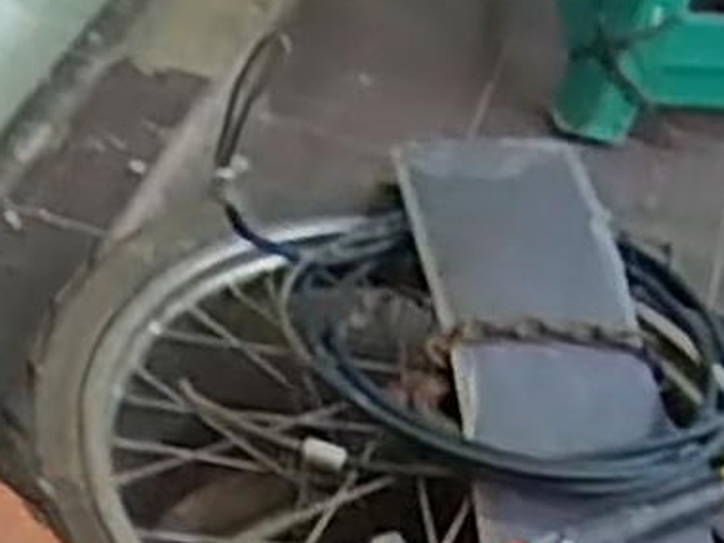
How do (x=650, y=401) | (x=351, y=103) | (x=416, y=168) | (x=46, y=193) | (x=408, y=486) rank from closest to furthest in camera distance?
1. (x=408, y=486)
2. (x=650, y=401)
3. (x=416, y=168)
4. (x=46, y=193)
5. (x=351, y=103)

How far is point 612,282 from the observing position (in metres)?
1.070

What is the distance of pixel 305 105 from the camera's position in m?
1.457

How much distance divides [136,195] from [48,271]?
0.419 ft

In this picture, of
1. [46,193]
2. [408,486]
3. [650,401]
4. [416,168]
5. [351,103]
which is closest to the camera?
[408,486]

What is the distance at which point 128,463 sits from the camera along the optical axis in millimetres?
977

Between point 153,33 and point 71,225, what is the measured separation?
28.3cm

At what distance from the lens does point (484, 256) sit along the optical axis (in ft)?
3.432

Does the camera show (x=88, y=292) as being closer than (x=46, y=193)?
Yes

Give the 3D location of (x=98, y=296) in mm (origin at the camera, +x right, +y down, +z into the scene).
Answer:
(-174, 16, 998)

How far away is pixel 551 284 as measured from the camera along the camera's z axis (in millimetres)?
1051

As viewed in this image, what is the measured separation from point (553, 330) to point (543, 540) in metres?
0.174

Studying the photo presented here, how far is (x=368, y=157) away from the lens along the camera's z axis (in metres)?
1.458

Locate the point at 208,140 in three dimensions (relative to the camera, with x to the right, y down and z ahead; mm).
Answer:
(-145, -125, 1439)

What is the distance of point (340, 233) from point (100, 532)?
33.6 centimetres

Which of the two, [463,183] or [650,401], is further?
[463,183]

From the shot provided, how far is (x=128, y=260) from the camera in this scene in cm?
103.1

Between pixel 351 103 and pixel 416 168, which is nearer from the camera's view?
pixel 416 168

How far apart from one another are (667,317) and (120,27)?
0.704 meters

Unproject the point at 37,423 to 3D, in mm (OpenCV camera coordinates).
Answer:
(-191, 90, 892)

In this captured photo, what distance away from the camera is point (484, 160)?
1.152 metres

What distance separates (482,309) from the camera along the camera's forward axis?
102.2 cm

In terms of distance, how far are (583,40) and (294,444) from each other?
0.674 m
